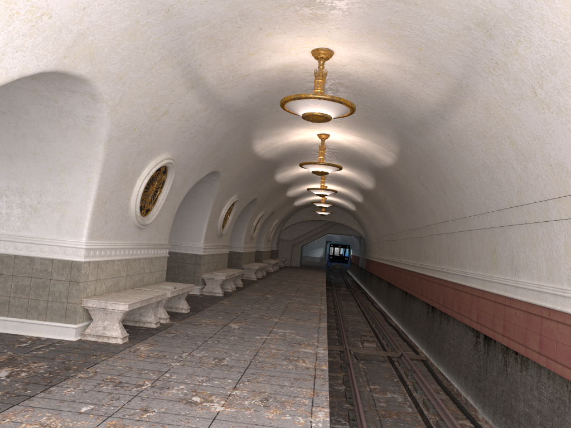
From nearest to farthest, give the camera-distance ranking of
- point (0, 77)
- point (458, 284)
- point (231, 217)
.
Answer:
point (0, 77)
point (458, 284)
point (231, 217)

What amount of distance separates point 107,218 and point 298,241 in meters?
25.7

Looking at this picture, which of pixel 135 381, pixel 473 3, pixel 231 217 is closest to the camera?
pixel 473 3

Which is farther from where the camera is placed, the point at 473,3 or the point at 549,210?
the point at 549,210

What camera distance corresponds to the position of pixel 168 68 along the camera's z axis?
19.0 feet

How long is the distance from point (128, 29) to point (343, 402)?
247 inches

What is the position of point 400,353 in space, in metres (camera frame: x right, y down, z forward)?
(2.68, 3.24, 11.53)

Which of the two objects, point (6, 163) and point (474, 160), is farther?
point (474, 160)

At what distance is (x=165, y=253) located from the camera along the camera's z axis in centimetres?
932

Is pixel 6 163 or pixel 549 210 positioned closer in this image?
pixel 549 210

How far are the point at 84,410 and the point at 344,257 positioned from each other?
42958 mm

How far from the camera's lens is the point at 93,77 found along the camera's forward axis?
490 centimetres

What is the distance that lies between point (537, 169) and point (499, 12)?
2025 millimetres

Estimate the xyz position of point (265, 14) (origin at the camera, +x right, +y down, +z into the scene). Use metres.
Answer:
(-0.22, -2.21, 5.47)

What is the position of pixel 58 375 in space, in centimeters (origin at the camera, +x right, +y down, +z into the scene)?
(-213, 151, 464)

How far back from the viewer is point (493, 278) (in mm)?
7512

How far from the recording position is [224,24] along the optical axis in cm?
546

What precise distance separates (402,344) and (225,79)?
9443 millimetres

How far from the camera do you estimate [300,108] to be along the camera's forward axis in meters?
6.37

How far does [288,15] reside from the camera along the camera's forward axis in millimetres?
5542

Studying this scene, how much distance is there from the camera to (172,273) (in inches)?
479

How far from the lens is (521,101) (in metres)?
5.07

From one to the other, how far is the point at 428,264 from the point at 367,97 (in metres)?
5.75
